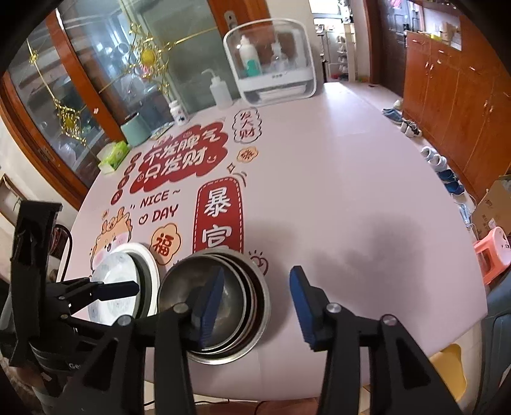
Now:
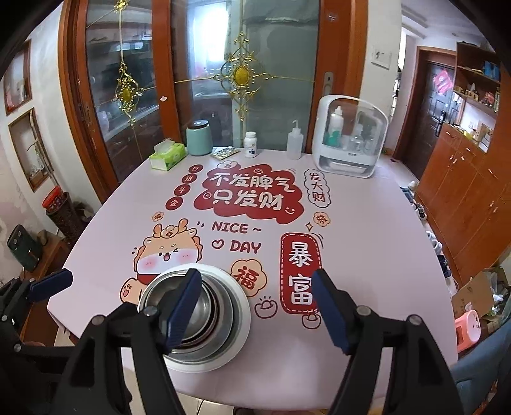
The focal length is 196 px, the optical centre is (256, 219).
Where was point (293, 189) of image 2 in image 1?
[219, 136]
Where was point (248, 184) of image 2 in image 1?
[176, 151]
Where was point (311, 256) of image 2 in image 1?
[229, 200]
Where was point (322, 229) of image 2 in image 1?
[246, 166]
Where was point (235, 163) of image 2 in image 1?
[168, 136]
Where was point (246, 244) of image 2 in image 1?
[165, 210]
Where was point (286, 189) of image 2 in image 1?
[212, 139]
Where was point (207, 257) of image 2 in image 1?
[134, 235]
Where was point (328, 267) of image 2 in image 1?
[250, 208]
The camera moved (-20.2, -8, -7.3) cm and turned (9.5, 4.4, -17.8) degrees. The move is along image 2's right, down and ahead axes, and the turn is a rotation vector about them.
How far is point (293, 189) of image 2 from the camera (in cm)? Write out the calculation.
Match in image 1: (219, 136)
Lens distortion: too large to triangulate
Depth by eye ≈ 61.8 cm
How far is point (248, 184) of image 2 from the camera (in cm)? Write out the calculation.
Match in image 1: (176, 151)
Lens distortion: too large to triangulate
Depth by eye ≈ 62.9 cm
